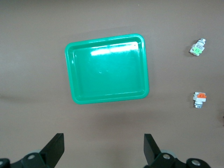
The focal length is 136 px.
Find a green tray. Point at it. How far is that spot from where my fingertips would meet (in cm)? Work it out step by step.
Where the fingertips would meet: pixel (104, 136), depth: about 16.4 cm
Green tray: pixel (106, 68), depth: about 58.7 cm
Ahead = object depth - fingertip depth = 58.7 - 16.4 = 42.3 cm
Right of the fingertips: about -1.8 cm
Down from the fingertips: about -13.6 cm
Total distance = sqrt(ahead^2 + right^2 + down^2) = sqrt(42.3^2 + (-1.8)^2 + (-13.6)^2) = 44.5 cm
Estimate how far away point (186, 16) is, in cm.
53.4
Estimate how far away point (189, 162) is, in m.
0.10
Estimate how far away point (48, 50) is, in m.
0.60
